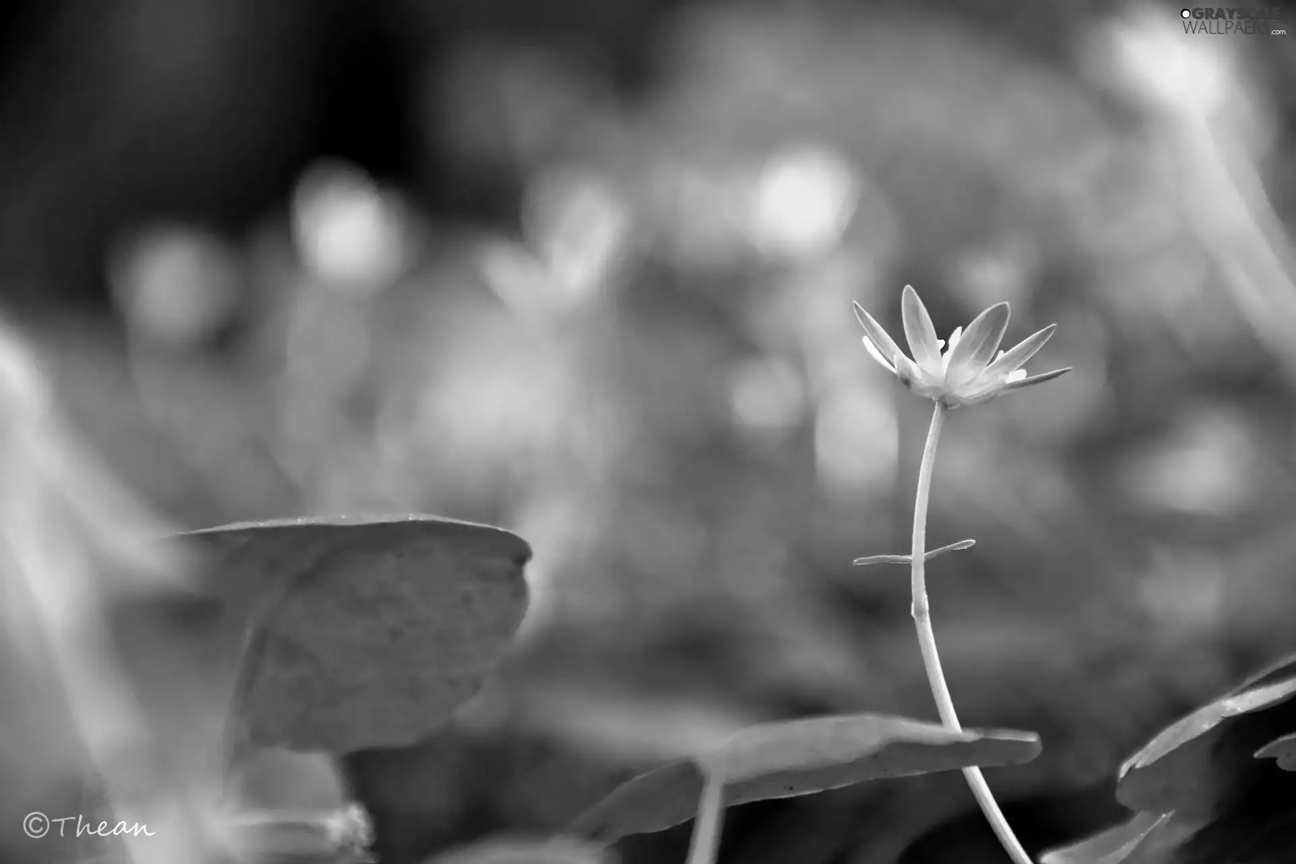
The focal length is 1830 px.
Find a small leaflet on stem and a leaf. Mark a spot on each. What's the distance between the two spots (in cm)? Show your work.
Small leaflet on stem: at (910, 557), depth ~ 18.0 cm
Leaf: at (800, 765), depth ~ 15.9 cm
Gap across the image ~ 2.1 cm
Depth gap = 18.0 - 15.9 = 2.1 cm
Total distance = sqrt(gap across the image**2 + depth gap**2) = sqrt(2.1**2 + 2.1**2) = 3.0 cm
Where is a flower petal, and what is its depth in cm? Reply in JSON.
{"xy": [919, 332], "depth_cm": 18.5}
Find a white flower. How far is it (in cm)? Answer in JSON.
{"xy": [959, 355], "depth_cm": 18.2}
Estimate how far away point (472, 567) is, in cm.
18.5
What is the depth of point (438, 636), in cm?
19.4
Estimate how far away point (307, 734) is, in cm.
20.0
